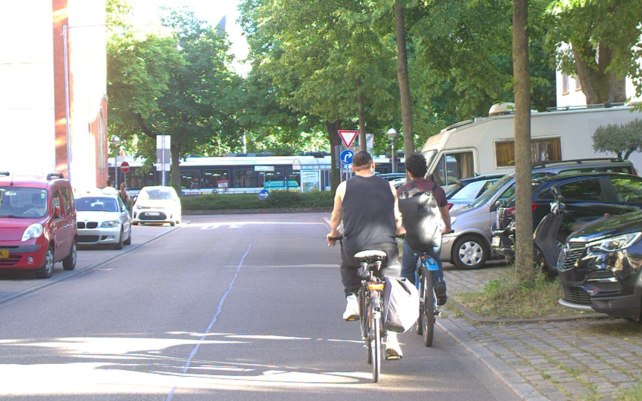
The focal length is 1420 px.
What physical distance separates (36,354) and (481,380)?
4203 mm

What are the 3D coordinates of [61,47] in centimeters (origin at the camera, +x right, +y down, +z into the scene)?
(-967, -566, 5275)

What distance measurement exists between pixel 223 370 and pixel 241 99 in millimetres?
61485

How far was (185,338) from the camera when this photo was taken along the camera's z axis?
13826 millimetres

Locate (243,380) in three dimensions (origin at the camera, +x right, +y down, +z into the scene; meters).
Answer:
(-0.59, 1.37, 10.78)

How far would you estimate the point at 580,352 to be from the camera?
11.9 metres

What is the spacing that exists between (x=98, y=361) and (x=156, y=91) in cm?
5454

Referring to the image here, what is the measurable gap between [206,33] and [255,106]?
585 cm

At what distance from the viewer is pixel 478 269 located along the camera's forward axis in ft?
77.0

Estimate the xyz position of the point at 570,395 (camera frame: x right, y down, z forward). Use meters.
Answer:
(1.72, 1.34, 9.82)

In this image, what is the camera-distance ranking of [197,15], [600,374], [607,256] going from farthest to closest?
1. [197,15]
2. [607,256]
3. [600,374]

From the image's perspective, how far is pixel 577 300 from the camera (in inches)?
520

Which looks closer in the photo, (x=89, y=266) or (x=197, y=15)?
(x=89, y=266)

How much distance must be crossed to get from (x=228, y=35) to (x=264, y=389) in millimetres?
68381

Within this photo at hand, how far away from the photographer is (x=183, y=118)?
7456cm

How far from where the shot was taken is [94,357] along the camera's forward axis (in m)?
12.2

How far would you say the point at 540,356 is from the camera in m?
11.8

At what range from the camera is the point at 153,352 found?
12.6m

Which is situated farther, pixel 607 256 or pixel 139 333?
pixel 139 333

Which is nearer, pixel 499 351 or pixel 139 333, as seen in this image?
pixel 499 351

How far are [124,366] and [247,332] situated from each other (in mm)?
2836

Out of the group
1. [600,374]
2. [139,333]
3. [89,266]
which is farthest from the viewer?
[89,266]

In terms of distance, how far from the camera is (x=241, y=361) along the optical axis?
39.1 feet
